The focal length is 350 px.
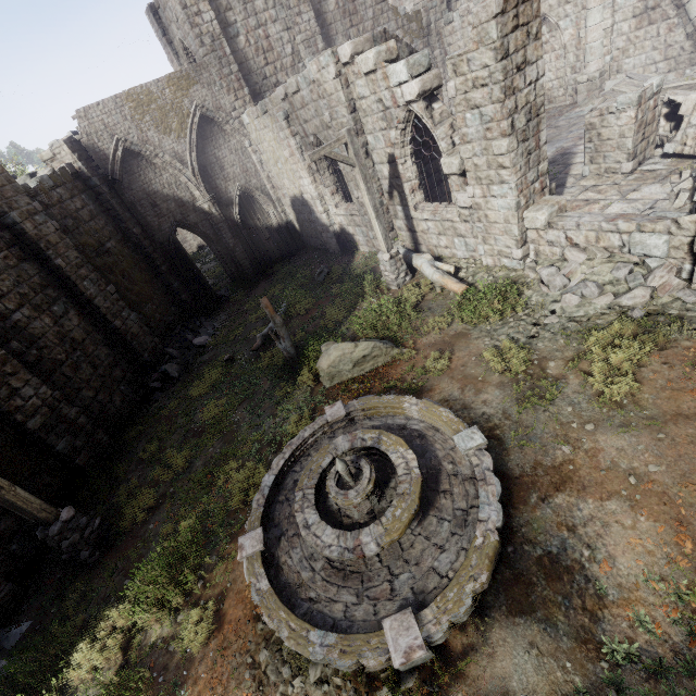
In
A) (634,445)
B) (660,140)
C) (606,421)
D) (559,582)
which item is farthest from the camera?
(660,140)

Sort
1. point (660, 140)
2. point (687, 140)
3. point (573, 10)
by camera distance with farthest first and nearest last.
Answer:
point (573, 10) > point (660, 140) > point (687, 140)

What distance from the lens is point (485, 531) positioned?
4441 mm

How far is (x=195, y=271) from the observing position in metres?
18.5

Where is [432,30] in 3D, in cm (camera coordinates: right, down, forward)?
(530, -1993, 2188)

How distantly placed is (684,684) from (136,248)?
66.2ft

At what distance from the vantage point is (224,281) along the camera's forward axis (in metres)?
23.5

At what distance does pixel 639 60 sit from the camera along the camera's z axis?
51.4ft

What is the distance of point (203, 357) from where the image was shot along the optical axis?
47.5 ft

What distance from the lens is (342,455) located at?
6.00 m

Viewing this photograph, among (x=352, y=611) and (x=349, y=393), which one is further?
(x=349, y=393)

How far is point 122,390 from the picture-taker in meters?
12.9

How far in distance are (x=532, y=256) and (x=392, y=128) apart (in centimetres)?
552

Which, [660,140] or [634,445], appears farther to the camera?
[660,140]

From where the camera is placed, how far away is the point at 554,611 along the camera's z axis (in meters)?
3.92

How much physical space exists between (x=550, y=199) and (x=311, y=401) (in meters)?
7.67

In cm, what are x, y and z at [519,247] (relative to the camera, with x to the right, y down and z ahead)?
(440, -258, 893)

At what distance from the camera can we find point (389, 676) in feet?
13.1

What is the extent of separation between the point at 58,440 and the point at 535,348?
12452 millimetres

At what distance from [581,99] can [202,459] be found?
77.1 ft

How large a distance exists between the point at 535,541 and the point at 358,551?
229cm

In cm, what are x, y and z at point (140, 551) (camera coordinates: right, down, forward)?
(-433, 426, 727)

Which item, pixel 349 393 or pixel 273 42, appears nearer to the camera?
pixel 349 393
